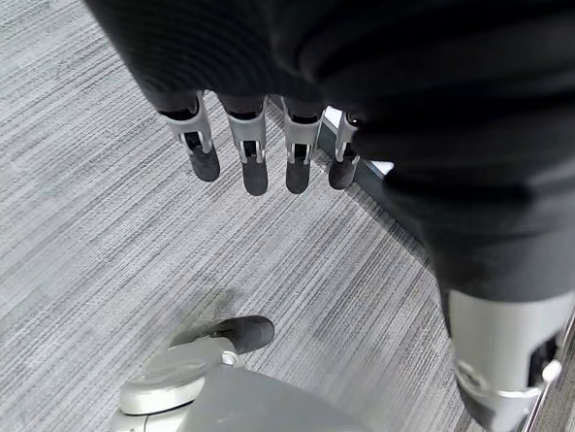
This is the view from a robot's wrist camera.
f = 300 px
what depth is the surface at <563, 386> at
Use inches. 23.3 inches.
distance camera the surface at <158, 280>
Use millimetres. 536 millimetres.
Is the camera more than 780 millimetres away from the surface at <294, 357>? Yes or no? No.
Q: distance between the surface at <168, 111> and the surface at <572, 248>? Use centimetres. 12.8 centimetres.
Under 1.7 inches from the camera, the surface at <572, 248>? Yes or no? No.
